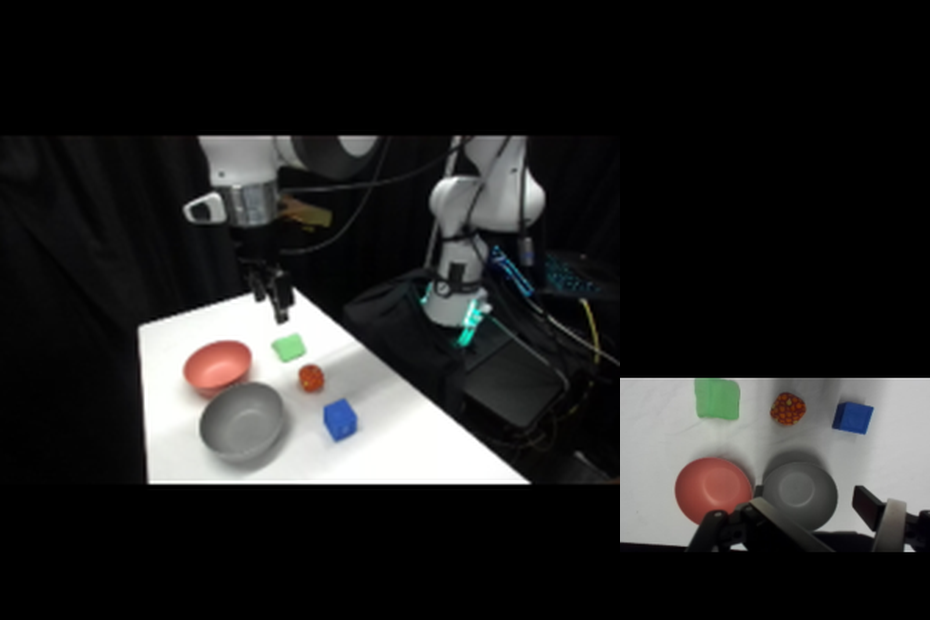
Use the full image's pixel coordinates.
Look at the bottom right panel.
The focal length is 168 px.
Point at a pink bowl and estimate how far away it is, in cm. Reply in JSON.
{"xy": [711, 489], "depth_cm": 42.9}
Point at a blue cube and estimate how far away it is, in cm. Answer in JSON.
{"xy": [853, 418], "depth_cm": 33.6}
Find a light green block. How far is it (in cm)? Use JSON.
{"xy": [717, 397], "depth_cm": 33.8}
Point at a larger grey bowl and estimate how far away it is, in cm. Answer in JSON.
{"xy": [800, 490], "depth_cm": 42.6}
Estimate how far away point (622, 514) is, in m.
0.455
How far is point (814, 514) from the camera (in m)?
0.416
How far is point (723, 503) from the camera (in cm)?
43.6
